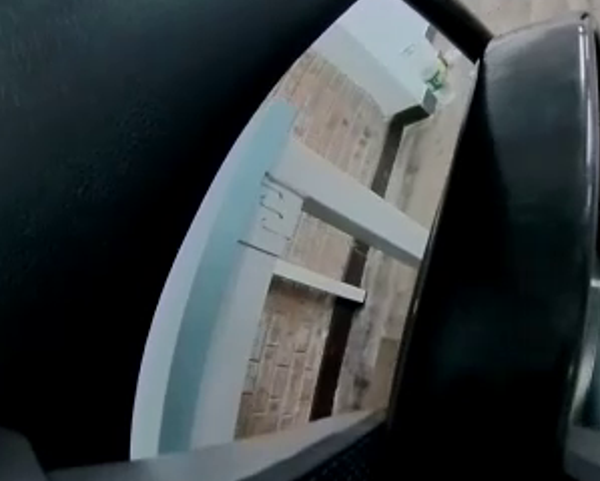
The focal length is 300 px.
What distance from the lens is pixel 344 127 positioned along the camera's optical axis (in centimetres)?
137.9

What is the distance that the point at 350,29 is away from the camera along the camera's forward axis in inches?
45.61

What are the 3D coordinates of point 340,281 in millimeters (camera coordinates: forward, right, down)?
(1211, 153, 163)

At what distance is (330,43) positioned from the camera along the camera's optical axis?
4.110 feet

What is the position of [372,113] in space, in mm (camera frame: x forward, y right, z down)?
(1462, 323, -646)

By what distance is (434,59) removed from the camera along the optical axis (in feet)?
4.17

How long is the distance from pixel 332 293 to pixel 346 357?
28.4 centimetres

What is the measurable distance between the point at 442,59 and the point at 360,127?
62.2 cm

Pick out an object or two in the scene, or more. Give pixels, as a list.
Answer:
- thicker seat panel (508, 293)

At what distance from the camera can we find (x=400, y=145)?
148.0 cm

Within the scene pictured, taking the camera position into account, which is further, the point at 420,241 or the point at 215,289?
the point at 420,241

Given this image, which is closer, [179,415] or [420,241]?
[179,415]

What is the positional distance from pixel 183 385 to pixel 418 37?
1726mm

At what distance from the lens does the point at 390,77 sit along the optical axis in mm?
1280

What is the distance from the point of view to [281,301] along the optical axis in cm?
115.3

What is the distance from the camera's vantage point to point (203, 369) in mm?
287

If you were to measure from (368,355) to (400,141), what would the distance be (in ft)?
3.54
